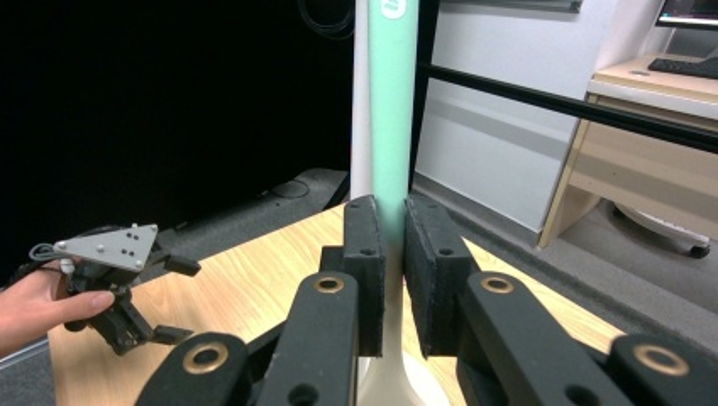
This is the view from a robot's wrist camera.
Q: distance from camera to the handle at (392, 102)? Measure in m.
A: 0.09 m.
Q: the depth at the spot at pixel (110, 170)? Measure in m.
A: 1.25 m.
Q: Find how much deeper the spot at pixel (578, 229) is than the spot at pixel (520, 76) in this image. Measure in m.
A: 0.32 m.
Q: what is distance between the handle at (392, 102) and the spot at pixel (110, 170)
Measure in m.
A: 1.45 m.
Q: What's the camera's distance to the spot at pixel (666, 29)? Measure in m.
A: 1.50 m.
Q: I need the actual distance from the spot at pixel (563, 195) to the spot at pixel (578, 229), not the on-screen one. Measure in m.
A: 0.37 m.
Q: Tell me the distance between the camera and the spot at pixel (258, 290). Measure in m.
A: 0.54 m.
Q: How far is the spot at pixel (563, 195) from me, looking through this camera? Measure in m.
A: 1.47 m.
